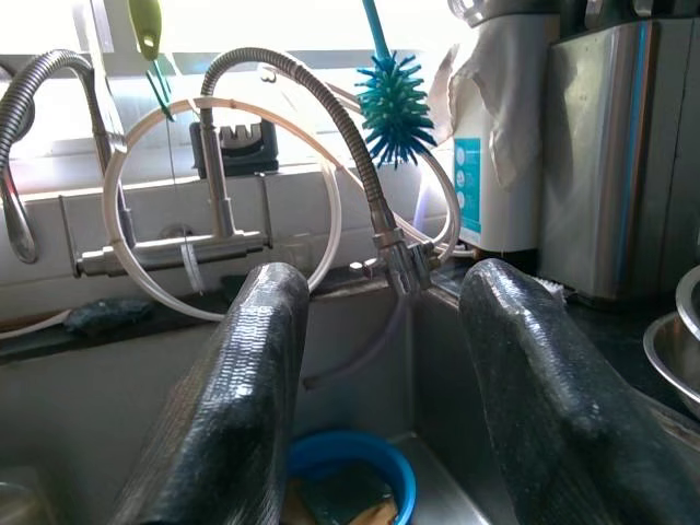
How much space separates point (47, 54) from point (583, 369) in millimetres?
405

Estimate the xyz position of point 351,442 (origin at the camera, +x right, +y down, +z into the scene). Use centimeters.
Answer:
(-0.1, 21.1, 50.0)

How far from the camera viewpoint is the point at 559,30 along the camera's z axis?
1.277 ft

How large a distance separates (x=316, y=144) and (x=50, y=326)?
1.040ft

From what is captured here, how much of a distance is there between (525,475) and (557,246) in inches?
15.04

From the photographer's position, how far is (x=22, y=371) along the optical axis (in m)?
0.390

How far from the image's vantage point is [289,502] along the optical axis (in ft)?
1.505

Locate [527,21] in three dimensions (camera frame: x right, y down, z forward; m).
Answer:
(0.159, -0.216, 0.393)

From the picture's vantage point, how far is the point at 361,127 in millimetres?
346

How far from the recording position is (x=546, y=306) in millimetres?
75

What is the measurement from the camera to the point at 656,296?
37.3 cm

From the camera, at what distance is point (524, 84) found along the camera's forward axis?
0.399 metres

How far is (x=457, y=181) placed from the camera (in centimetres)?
50.1

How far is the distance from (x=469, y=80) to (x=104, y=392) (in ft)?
1.518

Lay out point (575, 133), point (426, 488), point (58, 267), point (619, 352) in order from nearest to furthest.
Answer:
1. point (619, 352)
2. point (575, 133)
3. point (58, 267)
4. point (426, 488)

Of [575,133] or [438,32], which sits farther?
[438,32]

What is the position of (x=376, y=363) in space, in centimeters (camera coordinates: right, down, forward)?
(2.9, 12.5, 52.4)

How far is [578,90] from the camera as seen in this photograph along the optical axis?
1.199ft

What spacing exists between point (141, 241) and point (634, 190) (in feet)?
1.506

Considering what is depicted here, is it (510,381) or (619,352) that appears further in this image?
(619,352)

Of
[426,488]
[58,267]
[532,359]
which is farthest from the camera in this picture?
[426,488]

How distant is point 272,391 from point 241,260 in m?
0.425

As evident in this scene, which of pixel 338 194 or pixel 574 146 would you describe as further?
pixel 338 194
